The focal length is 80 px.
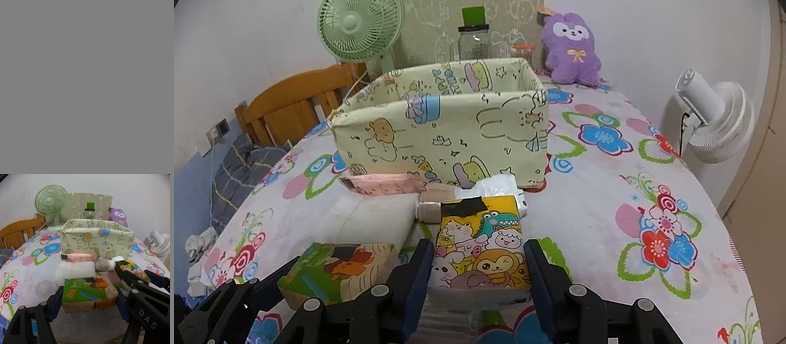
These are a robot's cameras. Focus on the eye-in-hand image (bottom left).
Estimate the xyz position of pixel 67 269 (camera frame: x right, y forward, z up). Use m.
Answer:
(-0.039, 0.178, -0.022)

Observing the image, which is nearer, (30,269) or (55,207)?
(30,269)

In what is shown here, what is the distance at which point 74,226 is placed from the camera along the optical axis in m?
0.303

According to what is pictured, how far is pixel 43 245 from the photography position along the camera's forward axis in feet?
1.073

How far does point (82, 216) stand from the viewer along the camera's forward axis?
61.4cm

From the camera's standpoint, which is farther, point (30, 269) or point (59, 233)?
point (59, 233)

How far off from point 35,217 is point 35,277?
2.152ft

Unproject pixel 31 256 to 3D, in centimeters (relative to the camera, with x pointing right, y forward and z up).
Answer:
(-19.9, 26.1, 1.5)

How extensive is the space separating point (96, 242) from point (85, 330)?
18.5 cm

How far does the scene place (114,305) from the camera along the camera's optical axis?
86 millimetres

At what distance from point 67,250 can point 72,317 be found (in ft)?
0.493

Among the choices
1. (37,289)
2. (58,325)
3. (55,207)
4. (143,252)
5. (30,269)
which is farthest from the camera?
(55,207)

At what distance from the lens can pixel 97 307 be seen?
3.29 inches

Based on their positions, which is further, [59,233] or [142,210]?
[142,210]

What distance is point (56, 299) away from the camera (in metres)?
0.075

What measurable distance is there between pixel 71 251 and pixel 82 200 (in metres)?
0.564

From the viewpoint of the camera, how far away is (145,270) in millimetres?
125

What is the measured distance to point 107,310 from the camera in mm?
123

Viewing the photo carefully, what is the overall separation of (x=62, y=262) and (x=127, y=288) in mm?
157

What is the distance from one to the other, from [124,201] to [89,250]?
0.652 m

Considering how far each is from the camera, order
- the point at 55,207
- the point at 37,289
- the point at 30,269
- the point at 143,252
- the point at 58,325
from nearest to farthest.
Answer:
the point at 58,325 → the point at 37,289 → the point at 30,269 → the point at 143,252 → the point at 55,207

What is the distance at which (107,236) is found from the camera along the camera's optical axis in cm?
18.7

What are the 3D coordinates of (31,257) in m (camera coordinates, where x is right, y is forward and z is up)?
(-0.199, 0.255, 0.011)
